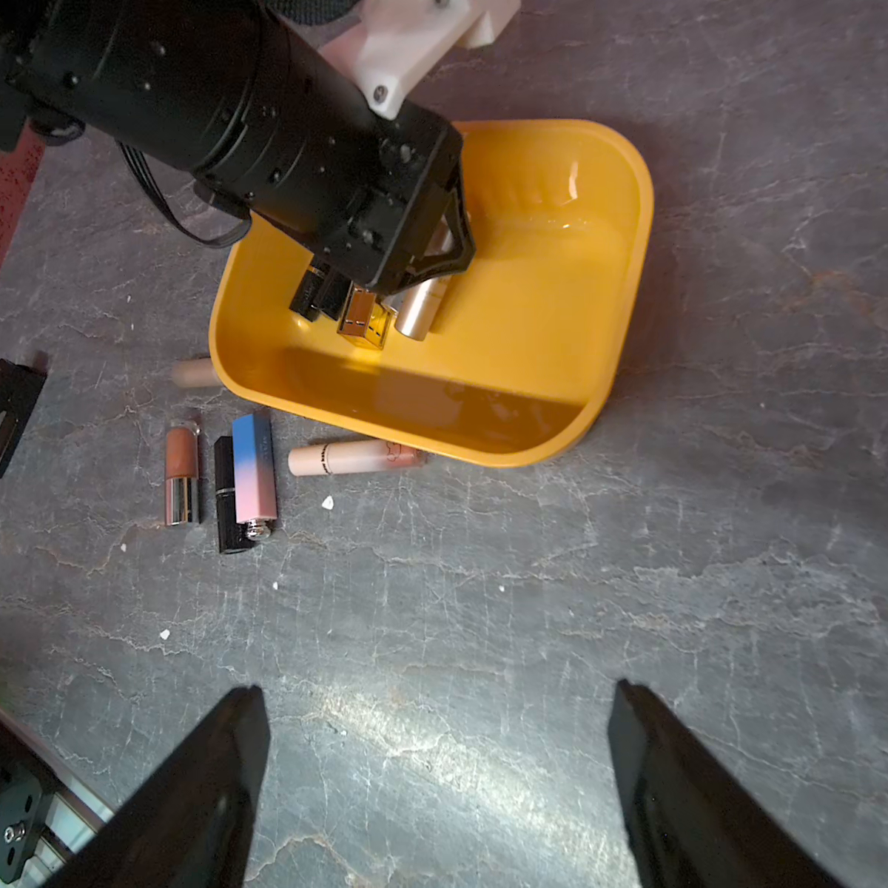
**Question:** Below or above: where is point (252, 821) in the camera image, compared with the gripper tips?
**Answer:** Below.

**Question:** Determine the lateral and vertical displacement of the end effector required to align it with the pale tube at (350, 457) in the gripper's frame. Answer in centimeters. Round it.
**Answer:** Left by 5 centimeters / down by 6 centimeters.

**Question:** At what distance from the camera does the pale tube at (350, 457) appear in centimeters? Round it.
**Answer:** Approximately 31 centimeters.

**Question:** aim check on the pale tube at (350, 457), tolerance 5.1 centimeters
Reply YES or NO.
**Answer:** NO.

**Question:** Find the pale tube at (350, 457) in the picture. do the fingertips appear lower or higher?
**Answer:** Lower.

